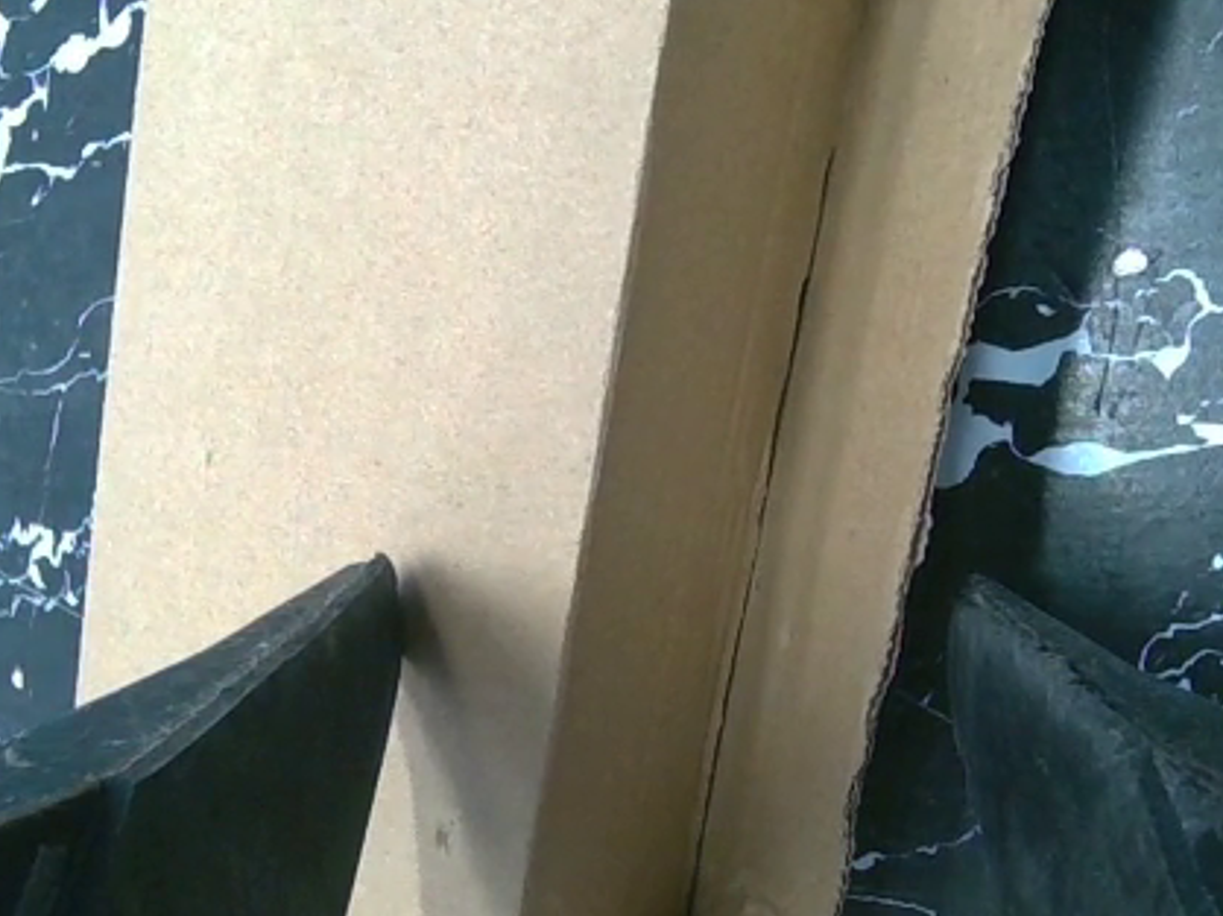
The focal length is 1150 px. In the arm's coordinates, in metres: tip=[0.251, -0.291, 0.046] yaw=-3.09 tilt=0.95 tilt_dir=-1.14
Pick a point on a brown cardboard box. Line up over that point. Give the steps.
Brown cardboard box: at (572, 133)
Where the gripper would land: (669, 606)
Offset right in the image ≈ -0.003 m
Offset up in the image ≈ 0.057 m
Image right, in the arm's axes = (cos(yaw), sin(yaw)) = (cos(-3.09), sin(-3.09)) = (-0.999, -0.052)
Image up, in the arm's axes = (-sin(yaw), cos(yaw)) = (0.052, -0.999)
Move = offset right * image right + offset up * image up = -0.003 * (-0.999, -0.052) + 0.057 * (0.052, -0.999) = (0.006, -0.057) m
New position = tip + move = (0.251, -0.291) + (0.006, -0.057) = (0.257, -0.348) m
Length of the move = sqrt(0.006^2 + (-0.057)^2) = 0.057 m
Lined up already (within 0.02 m)? 0.057 >= 0.02, so no
